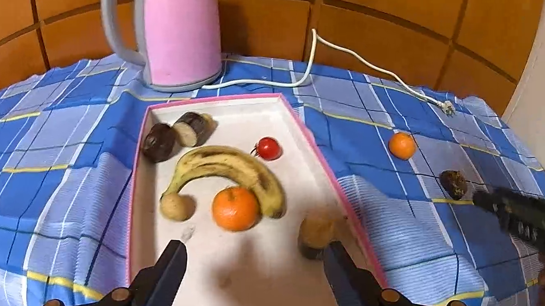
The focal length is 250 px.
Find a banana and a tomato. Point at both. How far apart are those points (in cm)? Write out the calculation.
Banana: pixel (231, 166), depth ≈ 24.5 cm
Tomato: pixel (268, 148), depth ≈ 27.5 cm
Gap across the image ≈ 4.3 cm
Depth gap = 27.5 - 24.5 = 3.0 cm
Straight-line distance = sqrt(gap across the image^2 + depth gap^2) = sqrt(4.3^2 + 3.0^2) = 5.2 cm
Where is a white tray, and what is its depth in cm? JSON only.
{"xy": [207, 294], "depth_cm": 18.0}
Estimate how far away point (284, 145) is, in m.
0.31
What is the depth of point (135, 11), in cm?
28.9
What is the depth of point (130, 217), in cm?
19.1
